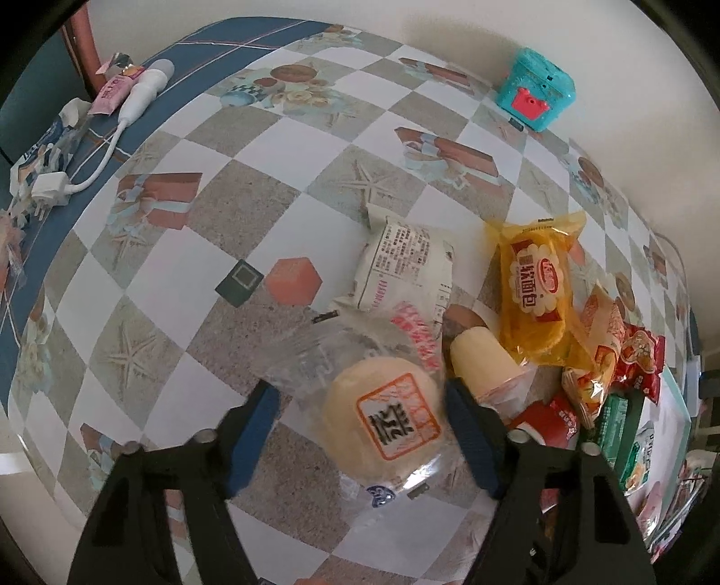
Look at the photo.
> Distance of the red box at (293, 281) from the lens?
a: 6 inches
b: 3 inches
a
